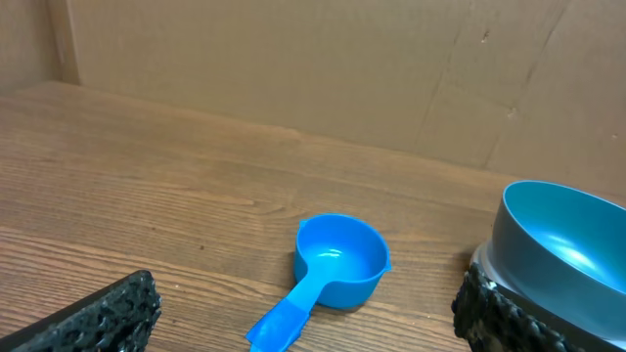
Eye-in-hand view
Query: With y measured downward from the top of the image, whose center has the lower y number, the scoop handle seen at x=272, y=333 or the small blue scoop seen at x=342, y=264?
Result: The small blue scoop
Query: If a horizontal line sweeps down the photo from its top edge, which would it touch first, the small blue scoop seen at x=342, y=264 or the scoop handle seen at x=272, y=333?
Result: The small blue scoop
